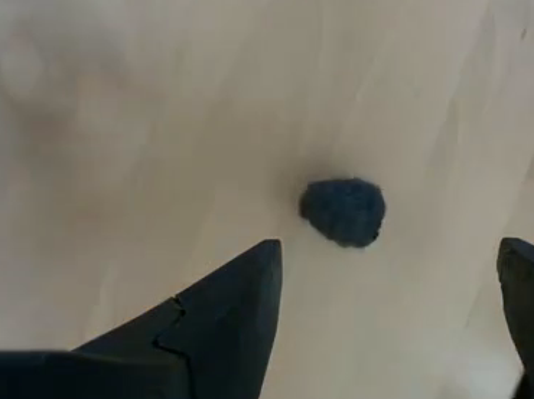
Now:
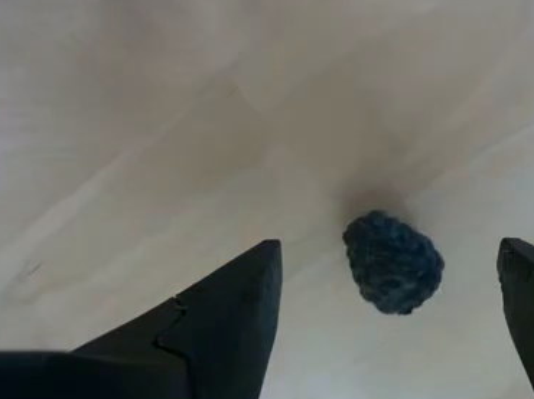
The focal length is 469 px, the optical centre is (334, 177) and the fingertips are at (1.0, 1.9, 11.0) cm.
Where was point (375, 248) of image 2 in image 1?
[327, 206]
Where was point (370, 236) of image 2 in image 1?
[318, 201]
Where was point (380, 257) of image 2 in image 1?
[333, 210]
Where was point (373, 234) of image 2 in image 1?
[319, 198]
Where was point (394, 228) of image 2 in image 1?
[329, 186]
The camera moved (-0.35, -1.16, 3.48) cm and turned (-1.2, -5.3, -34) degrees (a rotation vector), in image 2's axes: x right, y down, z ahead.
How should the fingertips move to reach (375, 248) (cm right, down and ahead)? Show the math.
In image 1: (327, 206)
Lens distortion: small
With the camera's turn undone = (327, 206) rotated by (1.2, 5.3, 34) degrees = (356, 200)
Parallax in y = 200 - 248 = -48 px
Pixels from centre = 200 - 177 = 23 px
Depth = (focal length * move down - pixels from centre * move ahead) / parallax = (469 * (-1.16) - 23 * 3.48) / (-48) = (-544.04 - 80.04) / (-48) = -624.08 / (-48) = 13.0 cm
Right of the camera = (x - centre x) * depth / focal length = (375 - 334) * 13.0 / 469 = 1.1 cm
Down from the camera = (y - centre y) * depth / focal length = (248 - 177) * 13.0 / 469 = 2.0 cm
From the fingertips = (right, down, depth) - fingertips = (1.1, 2.0, 13.0) - (1.0, 1.9, 11.0) = (0.1, 0.1, 2.0) cm
Would the fingertips close on that exact spot? no
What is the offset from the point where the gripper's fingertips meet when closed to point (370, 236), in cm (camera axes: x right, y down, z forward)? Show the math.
In image 1: (318, 201)
Lens distortion: small
With the camera's turn undone = (318, 201) rotated by (1.2, 5.3, 34) degrees = (351, 191)
Parallax in y = 191 - 236 = -45 px
Pixels from centre = 191 - 177 = 14 px
Depth = (focal length * move down - pixels from centre * move ahead) / parallax = (469 * (-1.16) - 14 * 3.48) / (-45) = (-544.04 - 48.72) / (-45) = -592.76 / (-45) = 13.2 cm
Right of the camera = (x - centre x) * depth / focal length = (370 - 334) * 13.2 / 469 = 1.0 cm
Down from the camera = (y - centre y) * depth / focal length = (236 - 177) * 13.2 / 469 = 1.7 cm
From the fingertips = (right, down, depth) - fingertips = (1.0, 1.7, 13.2) - (1.0, 1.9, 11.0) = (0.0, -0.2, 2.2) cm
Would the fingertips close on that exact spot? no
